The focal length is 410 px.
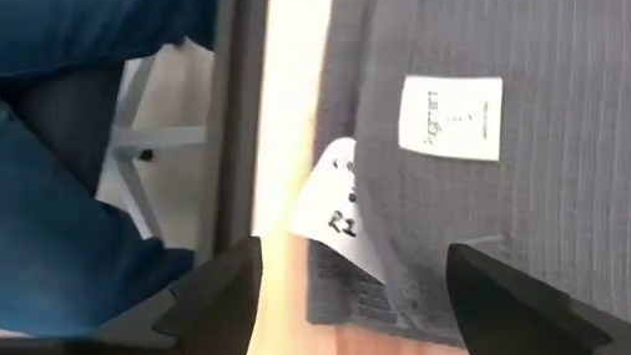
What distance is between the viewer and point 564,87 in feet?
0.42

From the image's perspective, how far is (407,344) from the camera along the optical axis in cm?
13.1

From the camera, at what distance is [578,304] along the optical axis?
7.1 centimetres

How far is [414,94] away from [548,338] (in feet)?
0.29

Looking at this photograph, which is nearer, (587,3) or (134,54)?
(587,3)

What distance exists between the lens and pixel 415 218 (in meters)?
0.13

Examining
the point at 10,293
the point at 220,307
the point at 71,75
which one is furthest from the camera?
the point at 71,75

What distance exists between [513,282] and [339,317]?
68 millimetres

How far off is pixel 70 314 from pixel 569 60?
0.52m

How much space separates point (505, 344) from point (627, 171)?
0.08 meters

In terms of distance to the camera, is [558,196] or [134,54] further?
[134,54]

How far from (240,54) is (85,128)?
52.4 centimetres

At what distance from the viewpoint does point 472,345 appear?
9.1cm

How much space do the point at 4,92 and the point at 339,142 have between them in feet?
1.98

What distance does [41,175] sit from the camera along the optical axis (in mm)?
485

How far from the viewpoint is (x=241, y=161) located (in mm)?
149

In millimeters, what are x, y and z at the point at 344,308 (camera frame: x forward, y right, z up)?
(135, 10, -44)

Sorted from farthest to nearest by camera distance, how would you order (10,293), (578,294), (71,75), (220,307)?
(71,75) → (10,293) → (578,294) → (220,307)

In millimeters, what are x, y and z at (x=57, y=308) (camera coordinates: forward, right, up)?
(447, -288, -146)

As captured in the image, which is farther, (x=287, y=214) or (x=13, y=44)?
(x=13, y=44)

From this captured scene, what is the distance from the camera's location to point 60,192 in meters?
0.49

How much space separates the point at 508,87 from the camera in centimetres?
13.2

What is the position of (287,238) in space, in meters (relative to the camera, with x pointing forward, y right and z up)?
(0.145, -0.010, -0.022)
